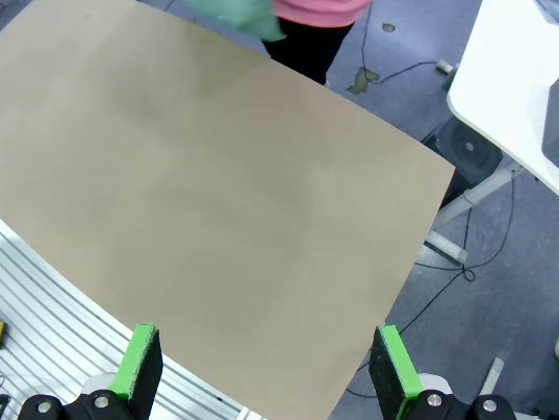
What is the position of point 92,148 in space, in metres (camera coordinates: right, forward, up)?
(-0.370, 0.679, 0.124)

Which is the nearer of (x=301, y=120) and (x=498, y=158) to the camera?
(x=301, y=120)

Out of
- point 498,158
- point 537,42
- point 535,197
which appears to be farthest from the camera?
point 535,197

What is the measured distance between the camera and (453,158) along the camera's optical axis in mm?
1263

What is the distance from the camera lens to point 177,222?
64.7cm

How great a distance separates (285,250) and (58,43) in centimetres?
74.8

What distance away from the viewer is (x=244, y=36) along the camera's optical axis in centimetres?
188.6

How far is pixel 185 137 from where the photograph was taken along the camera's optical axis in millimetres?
699

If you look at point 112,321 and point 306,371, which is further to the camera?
point 112,321

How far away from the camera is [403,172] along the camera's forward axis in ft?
2.347

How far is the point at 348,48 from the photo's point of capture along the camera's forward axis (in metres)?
1.916

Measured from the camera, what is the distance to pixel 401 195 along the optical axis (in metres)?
0.699

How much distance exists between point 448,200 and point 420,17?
4.490 ft

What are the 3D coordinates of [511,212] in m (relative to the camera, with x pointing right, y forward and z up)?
(1.194, 1.688, -0.001)

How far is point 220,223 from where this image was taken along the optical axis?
653mm

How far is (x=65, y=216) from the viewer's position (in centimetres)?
63.3

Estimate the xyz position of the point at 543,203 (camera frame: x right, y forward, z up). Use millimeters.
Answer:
(1458, 1723, 48)

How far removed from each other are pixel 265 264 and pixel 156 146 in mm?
305

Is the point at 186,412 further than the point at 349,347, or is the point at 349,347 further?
the point at 186,412

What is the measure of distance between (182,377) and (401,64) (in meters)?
1.890

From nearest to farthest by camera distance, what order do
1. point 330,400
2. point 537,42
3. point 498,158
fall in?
point 330,400, point 537,42, point 498,158

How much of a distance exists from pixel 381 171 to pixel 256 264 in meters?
0.299

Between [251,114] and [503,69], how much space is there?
0.702 metres
